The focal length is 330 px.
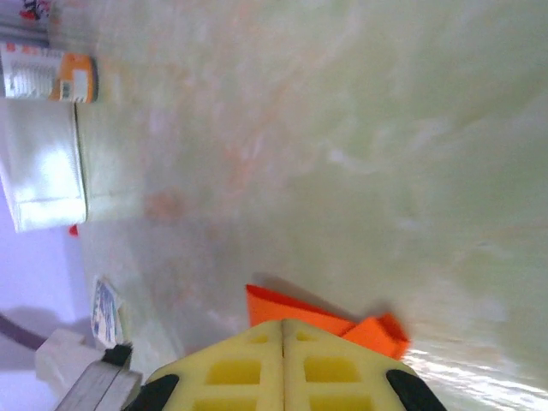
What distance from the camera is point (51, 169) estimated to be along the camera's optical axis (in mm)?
485

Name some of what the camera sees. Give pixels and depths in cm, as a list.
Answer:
- orange paper [377, 333]: 11.4 cm

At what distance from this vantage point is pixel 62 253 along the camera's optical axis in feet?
2.240

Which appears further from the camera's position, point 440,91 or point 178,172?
point 178,172

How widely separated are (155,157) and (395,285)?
0.702 feet

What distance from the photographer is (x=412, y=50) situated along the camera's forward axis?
95 mm

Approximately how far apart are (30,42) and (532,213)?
2.825 feet

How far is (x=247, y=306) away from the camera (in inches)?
7.20

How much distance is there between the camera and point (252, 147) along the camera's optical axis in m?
0.161

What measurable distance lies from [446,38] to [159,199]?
23.0cm

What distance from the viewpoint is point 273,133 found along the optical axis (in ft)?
0.482

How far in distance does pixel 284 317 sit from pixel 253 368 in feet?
0.262

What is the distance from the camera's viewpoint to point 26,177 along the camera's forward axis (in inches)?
18.42

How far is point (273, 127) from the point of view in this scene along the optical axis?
0.147 m

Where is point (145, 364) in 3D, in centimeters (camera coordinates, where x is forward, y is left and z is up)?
(36.2, 14.3, -17.3)

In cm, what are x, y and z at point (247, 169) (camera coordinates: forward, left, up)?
(16.7, 1.5, 1.8)

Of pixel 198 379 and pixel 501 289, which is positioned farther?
pixel 501 289
